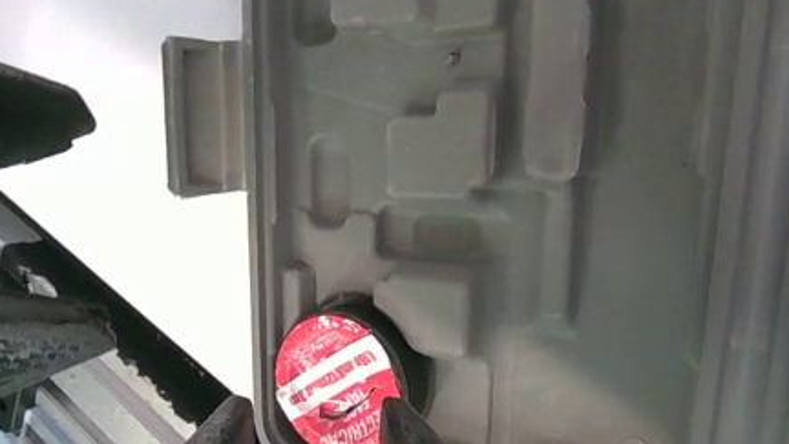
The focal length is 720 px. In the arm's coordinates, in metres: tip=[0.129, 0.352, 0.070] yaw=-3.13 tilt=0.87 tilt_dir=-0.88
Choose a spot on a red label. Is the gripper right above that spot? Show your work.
Red label: pixel (336, 375)
Spot straight below the gripper: (427, 353)
Gap right in the picture ≈ -0.024 m
Gap up in the picture ≈ -0.009 m
Picture right, in the arm's axes = (cos(yaw), sin(yaw)) = (cos(-3.13), sin(-3.13)) = (-1.000, -0.012)
Picture up, in the arm's axes = (-sin(yaw), cos(yaw)) = (0.012, -1.000)
Move = gap right · picture right + gap up · picture up = -0.024 · (-1.000, -0.012) + (-0.009) · (0.012, -1.000) = (0.024, 0.009) m
Goal = tip + move = (0.129, 0.352) + (0.024, 0.009) = (0.153, 0.361) m
Length of the move = √(0.024² + 0.009²) = 0.026 m
Lined up (within 0.02 m)? 0.026 ≥ 0.02, so no
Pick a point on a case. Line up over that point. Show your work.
Case: pixel (556, 123)
Spot straight below the gripper: (427, 353)
Gap right in the picture ≈ 0.030 m
Gap up in the picture ≈ 0.059 m
Picture right, in the arm's axes = (cos(yaw), sin(yaw)) = (cos(-3.13), sin(-3.13)) = (-1.000, -0.012)
Picture up, in the arm's axes = (-sin(yaw), cos(yaw)) = (0.012, -1.000)
Move = gap right · picture right + gap up · picture up = 0.030 · (-1.000, -0.012) + 0.059 · (0.012, -1.000) = (-0.029, -0.059) m
Goal = tip + move = (0.129, 0.352) + (-0.029, -0.059) = (0.100, 0.293) m
Length of the move = √((-0.029)² + (-0.059)²) = 0.066 m
Already lined up (within 0.02 m)? 0.066 ≥ 0.02, so no
